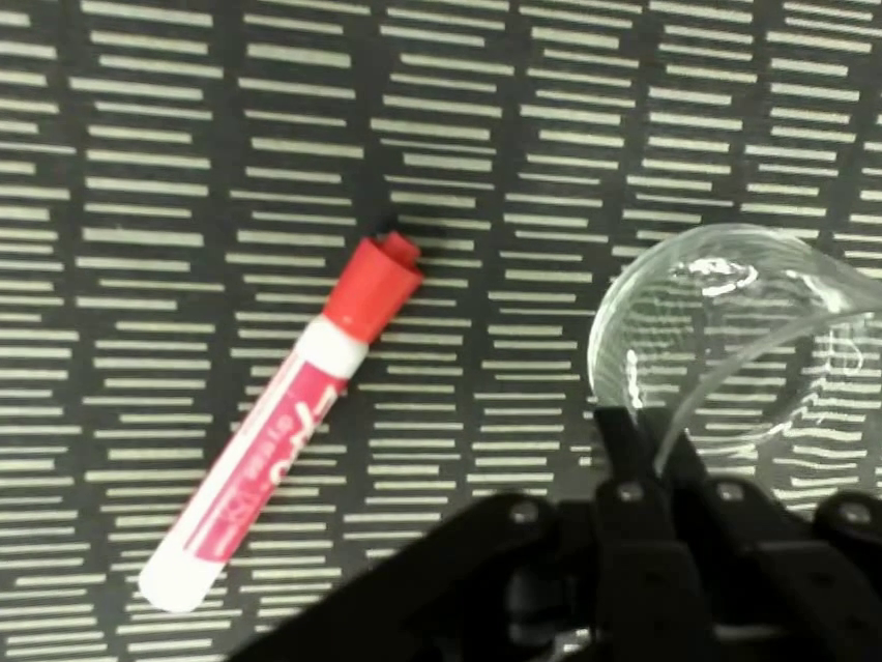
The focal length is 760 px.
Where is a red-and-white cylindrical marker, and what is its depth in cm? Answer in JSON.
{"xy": [380, 278], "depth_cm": 19.1}
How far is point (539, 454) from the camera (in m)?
0.237
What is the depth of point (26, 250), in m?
0.187
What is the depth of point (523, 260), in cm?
21.4
